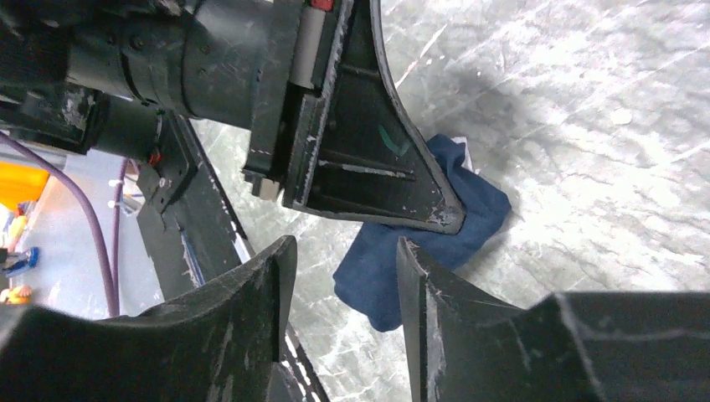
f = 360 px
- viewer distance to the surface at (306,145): 14 cm
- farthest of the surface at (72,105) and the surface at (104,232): the surface at (104,232)
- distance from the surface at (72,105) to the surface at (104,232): 21 cm
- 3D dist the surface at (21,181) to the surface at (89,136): 51 cm
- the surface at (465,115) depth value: 21 cm
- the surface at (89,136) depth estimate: 35 cm
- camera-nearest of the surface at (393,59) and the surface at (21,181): the surface at (393,59)
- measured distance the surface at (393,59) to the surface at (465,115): 7 cm
